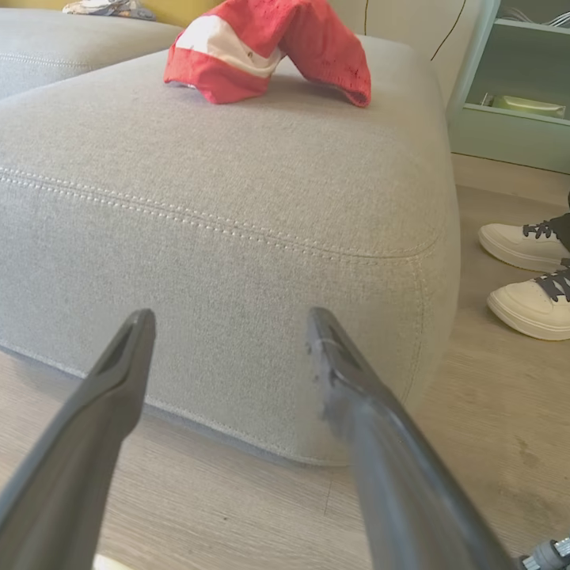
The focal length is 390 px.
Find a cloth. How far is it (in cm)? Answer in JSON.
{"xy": [229, 50], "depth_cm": 37.7}
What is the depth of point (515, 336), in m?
0.70
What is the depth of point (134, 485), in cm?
45.4
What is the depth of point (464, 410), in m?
0.57
